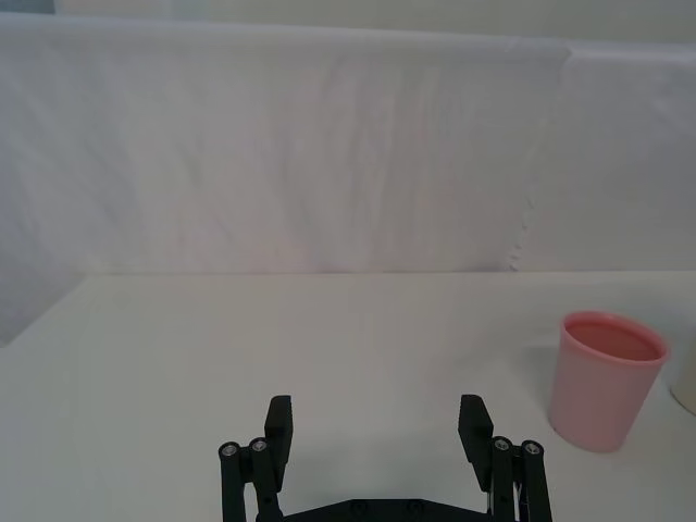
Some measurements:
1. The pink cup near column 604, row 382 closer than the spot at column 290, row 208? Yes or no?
yes
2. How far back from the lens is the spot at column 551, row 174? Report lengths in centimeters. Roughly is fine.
roughly 58 centimeters
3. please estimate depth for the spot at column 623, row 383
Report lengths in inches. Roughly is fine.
roughly 12 inches
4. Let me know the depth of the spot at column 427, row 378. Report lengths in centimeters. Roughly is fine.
roughly 41 centimeters
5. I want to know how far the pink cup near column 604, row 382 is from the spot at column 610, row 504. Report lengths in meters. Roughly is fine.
roughly 0.08 meters
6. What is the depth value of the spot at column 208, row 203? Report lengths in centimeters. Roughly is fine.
roughly 56 centimeters
